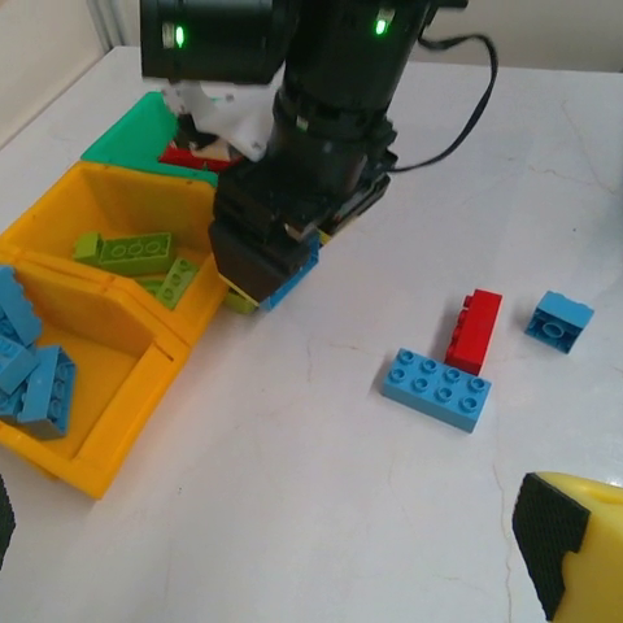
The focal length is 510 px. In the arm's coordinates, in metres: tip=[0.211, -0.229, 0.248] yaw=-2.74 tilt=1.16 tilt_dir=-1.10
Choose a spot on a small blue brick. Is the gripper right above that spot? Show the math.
Small blue brick: pixel (558, 319)
Spot straight below the gripper: below the image
Error right in the image: about 0.179 m
Error up in the image: about 0.188 m
Image right, in the arm's axes = (cos(yaw), sin(yaw)) = (cos(-2.74), sin(-2.74)) = (-0.920, -0.391)
Image up, in the arm's axes = (-sin(yaw), cos(yaw)) = (0.391, -0.920)
Move = error right * image right + error up * image up = 0.179 * (-0.920, -0.391) + 0.188 * (0.391, -0.920) = (-0.091, -0.243) m
Goal = tip + move = (0.211, -0.229) + (-0.091, -0.243) = (0.120, -0.472) m
Distance to move = sqrt((-0.091)^2 + (-0.243)^2) = 0.259 m
Lined up (within 0.02 m)? 0.259 >= 0.02, so no
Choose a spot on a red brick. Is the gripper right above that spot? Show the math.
Red brick: pixel (474, 330)
Spot straight below the gripper: below the image
Error right in the image: about 0.119 m
Error up in the image: about 0.181 m
Image right, in the arm's axes = (cos(yaw), sin(yaw)) = (cos(-2.74), sin(-2.74)) = (-0.920, -0.391)
Image up, in the arm's axes = (-sin(yaw), cos(yaw)) = (0.391, -0.920)
Move = error right * image right + error up * image up = 0.119 * (-0.920, -0.391) + 0.181 * (0.391, -0.920) = (-0.039, -0.213) m
Goal = tip + move = (0.211, -0.229) + (-0.039, -0.213) = (0.172, -0.442) m
Distance to move = sqrt((-0.039)^2 + (-0.213)^2) = 0.217 m
Lined up (within 0.02 m)? 0.217 >= 0.02, so no
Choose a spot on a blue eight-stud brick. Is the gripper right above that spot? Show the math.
Blue eight-stud brick: pixel (435, 388)
Spot straight below the gripper: below the image
Error right in the image: about 0.086 m
Error up in the image: about 0.145 m
Image right, in the arm's axes = (cos(yaw), sin(yaw)) = (cos(-2.74), sin(-2.74)) = (-0.920, -0.391)
Image up, in the arm's axes = (-sin(yaw), cos(yaw)) = (0.391, -0.920)
Move = error right * image right + error up * image up = 0.086 * (-0.920, -0.391) + 0.145 * (0.391, -0.920) = (-0.022, -0.167) m
Goal = tip + move = (0.211, -0.229) + (-0.022, -0.167) = (0.189, -0.396) m
Distance to move = sqrt((-0.022)^2 + (-0.167)^2) = 0.168 m
Lined up (within 0.02 m)? 0.168 >= 0.02, so no
